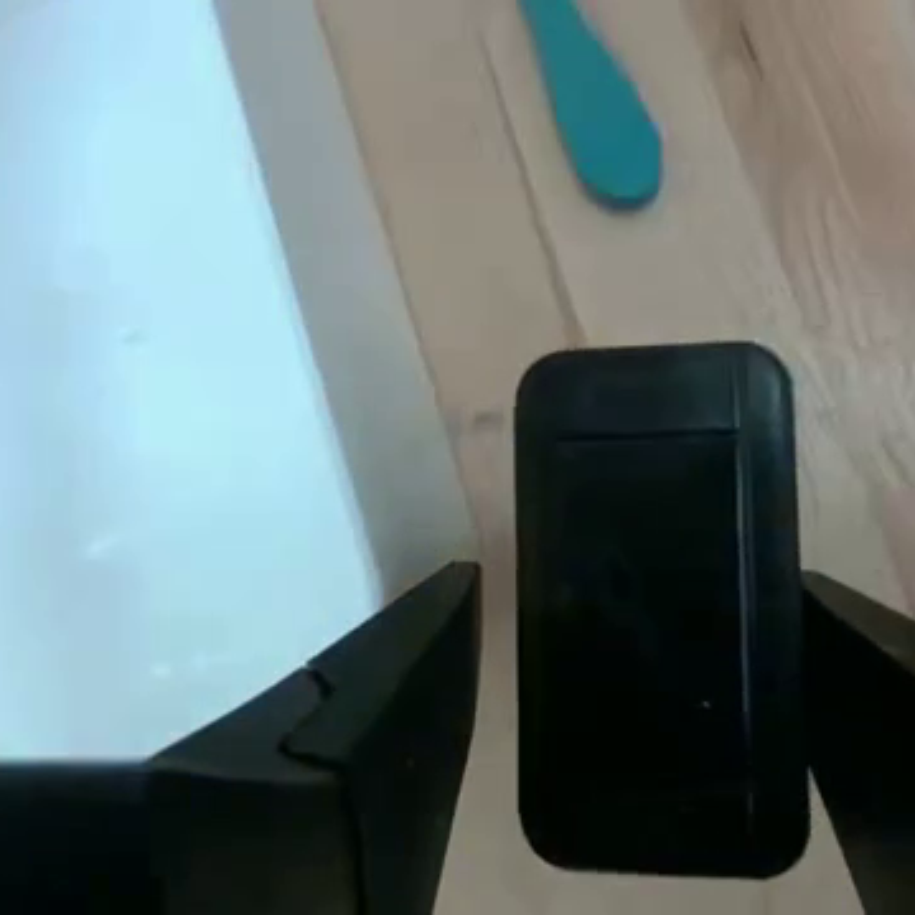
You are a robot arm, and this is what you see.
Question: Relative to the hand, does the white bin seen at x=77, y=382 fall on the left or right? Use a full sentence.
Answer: The lateral correction needed for the white bin seen at x=77, y=382 is to the left.

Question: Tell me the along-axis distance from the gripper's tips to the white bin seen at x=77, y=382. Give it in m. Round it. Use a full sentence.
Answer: The white bin seen at x=77, y=382 lies ahead of the gripper tips, along the gripper axis, by 0.09 m.

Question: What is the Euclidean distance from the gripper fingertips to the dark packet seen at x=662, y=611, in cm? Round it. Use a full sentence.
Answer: The Euclidean distance from the gripper fingertips to the dark packet seen at x=662, y=611 is 2 cm.

